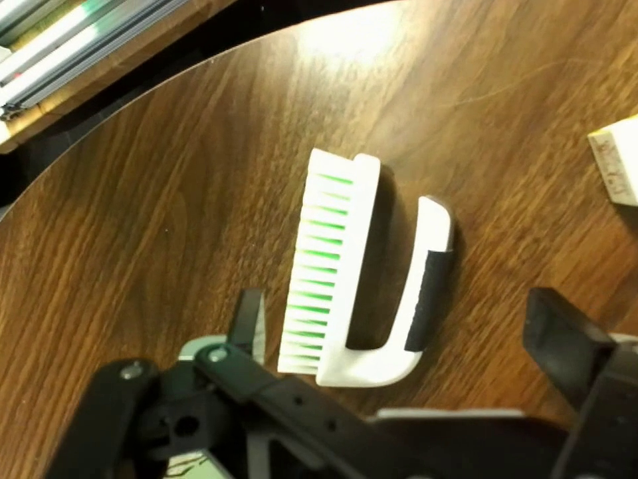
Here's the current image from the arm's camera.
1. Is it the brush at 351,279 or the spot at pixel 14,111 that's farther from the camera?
the spot at pixel 14,111
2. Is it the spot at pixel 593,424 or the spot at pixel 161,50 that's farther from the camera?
the spot at pixel 161,50
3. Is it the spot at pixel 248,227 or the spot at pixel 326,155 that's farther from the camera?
the spot at pixel 248,227
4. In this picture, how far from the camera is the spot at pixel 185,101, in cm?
roughly 24.8 cm
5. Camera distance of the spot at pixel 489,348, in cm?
roughly 23.1 cm
